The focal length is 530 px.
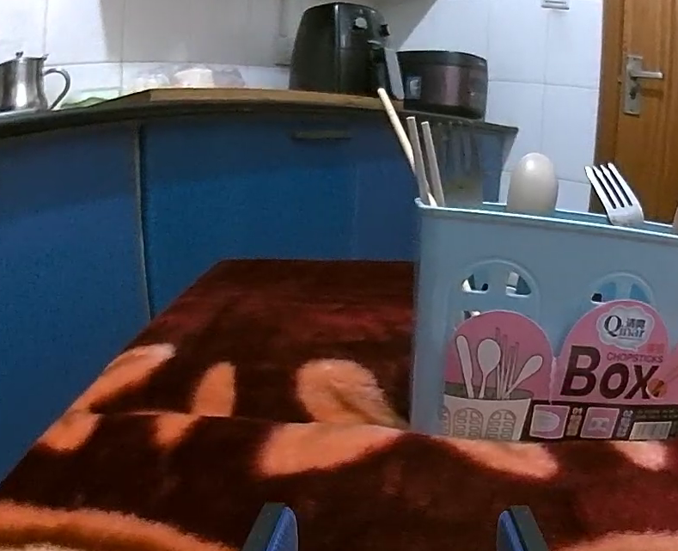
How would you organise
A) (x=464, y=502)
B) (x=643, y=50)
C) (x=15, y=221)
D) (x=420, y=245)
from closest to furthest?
(x=464, y=502), (x=420, y=245), (x=15, y=221), (x=643, y=50)

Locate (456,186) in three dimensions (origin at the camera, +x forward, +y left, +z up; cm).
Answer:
(28.1, -6.2, 4.9)

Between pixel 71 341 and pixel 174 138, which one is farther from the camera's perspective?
pixel 174 138

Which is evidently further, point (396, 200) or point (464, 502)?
point (396, 200)

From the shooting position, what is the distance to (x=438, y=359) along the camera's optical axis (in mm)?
244

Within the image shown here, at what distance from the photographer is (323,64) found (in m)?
1.238

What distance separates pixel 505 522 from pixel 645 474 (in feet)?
0.512

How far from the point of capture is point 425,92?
4.699ft

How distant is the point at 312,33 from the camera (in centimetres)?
124.5

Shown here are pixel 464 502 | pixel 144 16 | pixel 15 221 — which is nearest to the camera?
pixel 464 502

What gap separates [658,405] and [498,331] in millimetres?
101

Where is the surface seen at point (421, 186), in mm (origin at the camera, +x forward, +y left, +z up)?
(266, -41, 46)

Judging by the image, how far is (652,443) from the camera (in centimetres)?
22.8

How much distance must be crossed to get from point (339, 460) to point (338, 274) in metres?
0.310

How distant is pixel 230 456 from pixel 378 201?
91.9 centimetres

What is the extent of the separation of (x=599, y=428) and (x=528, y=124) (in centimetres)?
147.9

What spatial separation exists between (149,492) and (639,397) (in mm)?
237

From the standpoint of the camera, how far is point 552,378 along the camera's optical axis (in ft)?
0.762

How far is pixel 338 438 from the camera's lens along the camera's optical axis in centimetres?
23.7

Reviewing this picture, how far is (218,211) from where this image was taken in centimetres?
77.4

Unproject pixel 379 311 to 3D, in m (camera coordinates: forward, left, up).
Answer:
(0.415, -0.032, -0.028)

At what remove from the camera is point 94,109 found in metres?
0.560

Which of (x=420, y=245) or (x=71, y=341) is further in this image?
(x=71, y=341)
